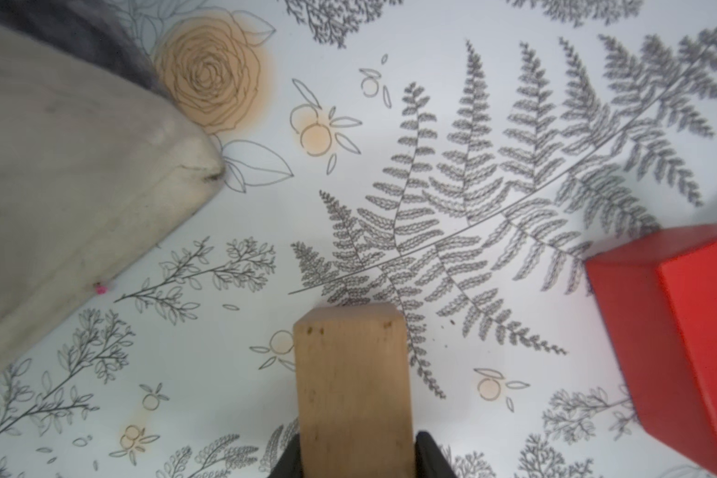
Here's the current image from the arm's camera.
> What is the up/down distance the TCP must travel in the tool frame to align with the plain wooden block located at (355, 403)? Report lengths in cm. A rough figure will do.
up: 2
